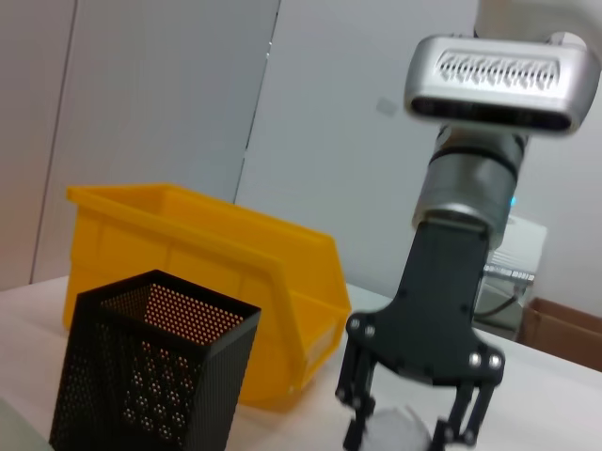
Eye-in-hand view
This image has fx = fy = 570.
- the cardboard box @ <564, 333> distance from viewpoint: 201.6 cm
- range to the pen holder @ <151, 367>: 26.9 cm
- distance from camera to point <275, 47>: 87.8 cm
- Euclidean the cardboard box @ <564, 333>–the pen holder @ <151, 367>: 203.9 cm
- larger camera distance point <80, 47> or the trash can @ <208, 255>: point <80, 47>
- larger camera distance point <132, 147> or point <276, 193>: point <276, 193>
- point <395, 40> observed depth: 82.8 cm
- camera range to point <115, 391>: 27.6 cm
